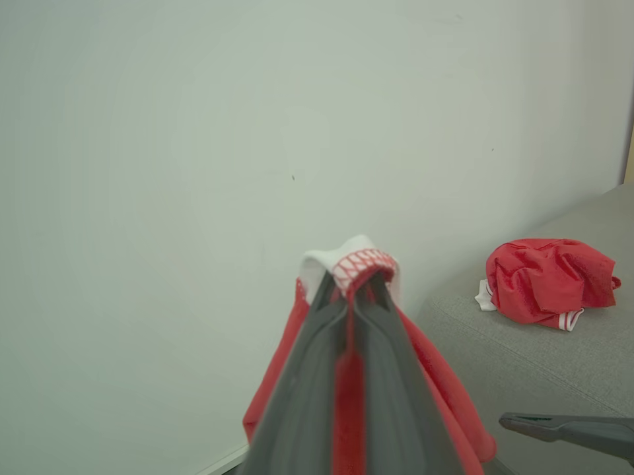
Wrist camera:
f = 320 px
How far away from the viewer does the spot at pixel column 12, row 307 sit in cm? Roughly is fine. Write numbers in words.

forty-five centimetres

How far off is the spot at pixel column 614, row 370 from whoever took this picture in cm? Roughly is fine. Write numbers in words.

thirty-seven centimetres

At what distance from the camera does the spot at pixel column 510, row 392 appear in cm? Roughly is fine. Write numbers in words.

forty-five centimetres

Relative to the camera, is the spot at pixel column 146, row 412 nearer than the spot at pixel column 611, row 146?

yes

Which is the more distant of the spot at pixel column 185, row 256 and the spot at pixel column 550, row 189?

the spot at pixel column 550, row 189

